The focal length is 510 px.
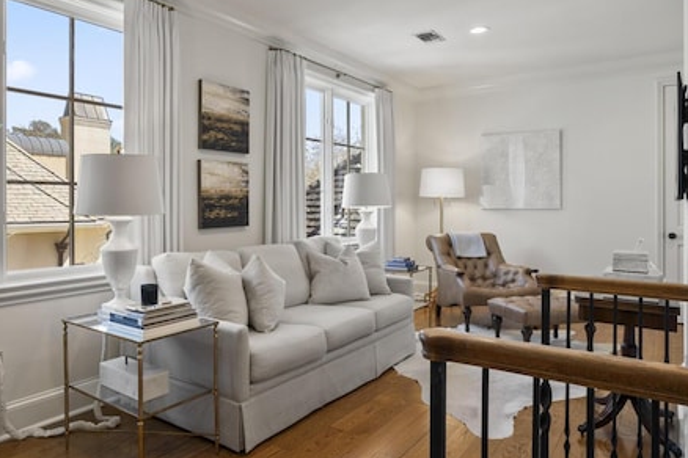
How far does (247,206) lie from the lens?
157 inches

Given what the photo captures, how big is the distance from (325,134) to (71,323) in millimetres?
3297

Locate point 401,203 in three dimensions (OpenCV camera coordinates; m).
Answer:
(0.68, -0.33, 6.35)

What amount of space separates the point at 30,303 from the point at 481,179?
200 inches

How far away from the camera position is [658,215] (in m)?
5.50

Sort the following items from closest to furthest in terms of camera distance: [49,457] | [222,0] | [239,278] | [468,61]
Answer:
1. [49,457]
2. [239,278]
3. [222,0]
4. [468,61]

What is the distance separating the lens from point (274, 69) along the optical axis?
4.13 meters

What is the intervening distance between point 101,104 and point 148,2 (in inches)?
28.0

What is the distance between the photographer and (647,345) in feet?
15.2

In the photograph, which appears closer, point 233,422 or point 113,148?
point 233,422

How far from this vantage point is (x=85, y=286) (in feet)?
9.42

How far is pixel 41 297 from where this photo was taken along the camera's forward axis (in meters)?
2.66

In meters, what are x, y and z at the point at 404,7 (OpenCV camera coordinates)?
(0.45, -1.69, 3.85)

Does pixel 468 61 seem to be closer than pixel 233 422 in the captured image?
No

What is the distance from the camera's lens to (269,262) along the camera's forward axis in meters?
3.64

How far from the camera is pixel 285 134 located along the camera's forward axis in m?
4.21

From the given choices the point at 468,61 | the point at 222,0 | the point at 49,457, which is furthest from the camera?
the point at 468,61

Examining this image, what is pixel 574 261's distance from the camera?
5914mm

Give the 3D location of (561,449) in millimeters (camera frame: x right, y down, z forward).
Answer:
(1065, 1087, 2751)

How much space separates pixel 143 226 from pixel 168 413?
1.10 m

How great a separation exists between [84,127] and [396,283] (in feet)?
8.74

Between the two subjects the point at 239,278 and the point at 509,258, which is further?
the point at 509,258

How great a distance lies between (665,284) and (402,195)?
14.0 ft
